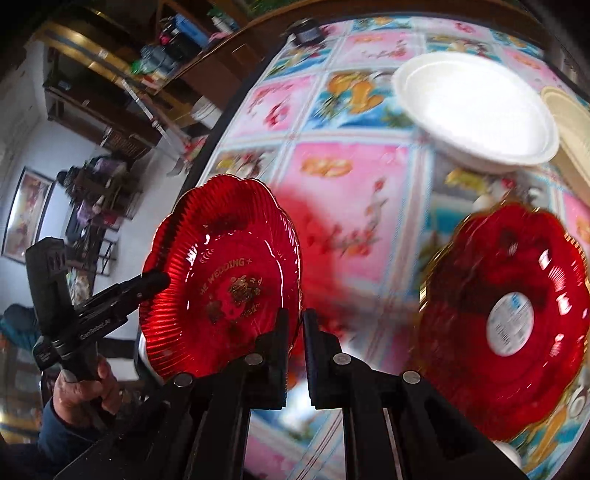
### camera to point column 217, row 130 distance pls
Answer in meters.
0.348

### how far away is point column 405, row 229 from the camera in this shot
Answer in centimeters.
16.3

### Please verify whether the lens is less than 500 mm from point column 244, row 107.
yep

